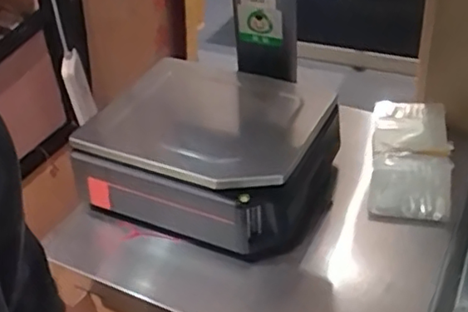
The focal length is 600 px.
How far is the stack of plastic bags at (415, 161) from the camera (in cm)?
111.7
